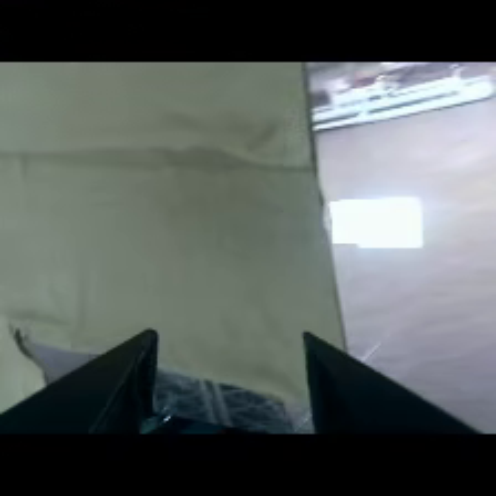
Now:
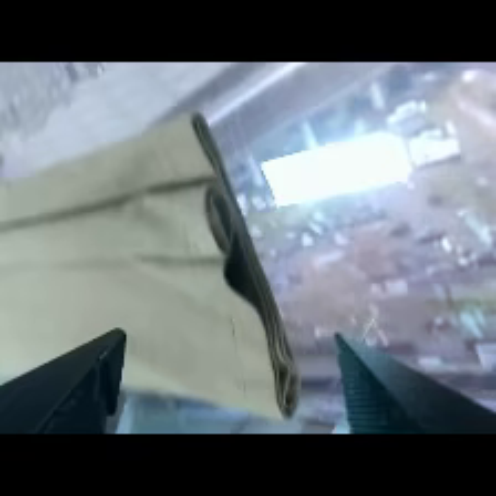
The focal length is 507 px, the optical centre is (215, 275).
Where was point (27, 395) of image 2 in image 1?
on the gripper
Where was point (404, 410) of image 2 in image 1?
on the gripper
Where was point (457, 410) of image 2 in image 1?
on the gripper
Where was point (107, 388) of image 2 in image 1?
on the gripper
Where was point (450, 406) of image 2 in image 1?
on the gripper
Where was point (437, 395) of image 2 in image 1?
on the gripper
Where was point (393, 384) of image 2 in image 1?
on the gripper
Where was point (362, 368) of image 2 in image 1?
on the gripper
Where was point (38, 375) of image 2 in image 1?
on the gripper
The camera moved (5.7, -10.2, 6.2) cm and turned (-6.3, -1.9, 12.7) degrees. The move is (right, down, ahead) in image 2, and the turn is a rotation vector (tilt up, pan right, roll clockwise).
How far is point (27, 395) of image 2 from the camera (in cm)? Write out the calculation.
In image 1: it moves with the camera, so can't triangulate
Depth by eye ~ 11.4 cm
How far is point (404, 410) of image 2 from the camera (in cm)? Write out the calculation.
In image 1: it moves with the camera, so can't triangulate
Depth by eye ~ 11.5 cm
